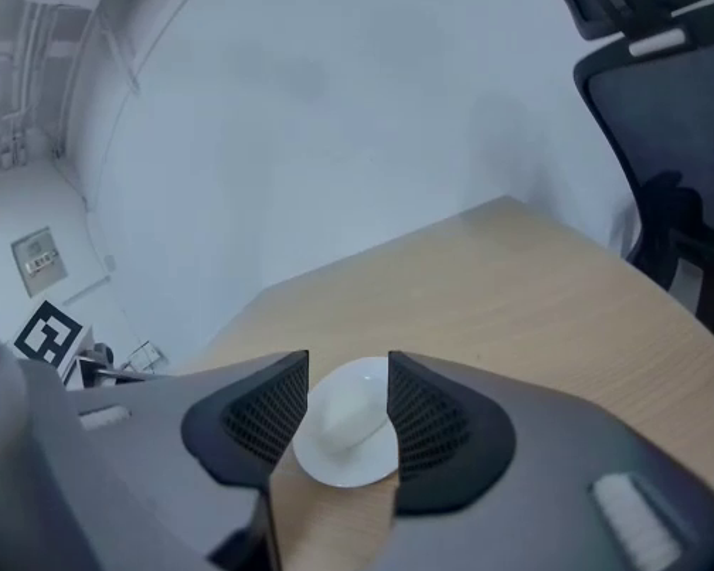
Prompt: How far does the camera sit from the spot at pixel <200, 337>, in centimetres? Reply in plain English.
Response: The distance between the lens and the spot at pixel <200, 337> is 127 cm.

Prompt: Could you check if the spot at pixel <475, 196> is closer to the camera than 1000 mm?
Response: yep

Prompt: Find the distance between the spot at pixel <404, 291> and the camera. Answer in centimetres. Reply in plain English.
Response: The z-distance from the camera to the spot at pixel <404, 291> is 39 cm.

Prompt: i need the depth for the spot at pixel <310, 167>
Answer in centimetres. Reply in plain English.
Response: Seen from the camera, the spot at pixel <310, 167> lies at a depth of 60 cm.

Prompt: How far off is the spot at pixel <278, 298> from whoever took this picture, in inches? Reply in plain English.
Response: Measured from the camera, the spot at pixel <278, 298> is 28 in away.

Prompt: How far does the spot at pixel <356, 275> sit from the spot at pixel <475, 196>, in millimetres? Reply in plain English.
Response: The segment joining the spot at pixel <475, 196> and the spot at pixel <356, 275> has a length of 407 mm.

